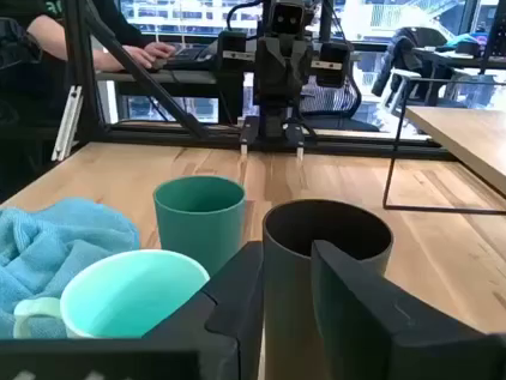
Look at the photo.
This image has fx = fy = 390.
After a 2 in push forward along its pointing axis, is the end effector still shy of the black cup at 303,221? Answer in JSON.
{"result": true}
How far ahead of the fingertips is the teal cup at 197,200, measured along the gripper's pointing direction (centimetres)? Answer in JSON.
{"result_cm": 25}
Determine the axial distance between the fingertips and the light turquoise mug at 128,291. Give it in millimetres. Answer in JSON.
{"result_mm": 133}
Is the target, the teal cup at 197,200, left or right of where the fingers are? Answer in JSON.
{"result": "left"}
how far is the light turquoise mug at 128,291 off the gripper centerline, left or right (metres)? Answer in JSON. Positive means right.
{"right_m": -0.10}
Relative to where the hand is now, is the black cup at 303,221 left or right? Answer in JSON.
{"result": "right"}
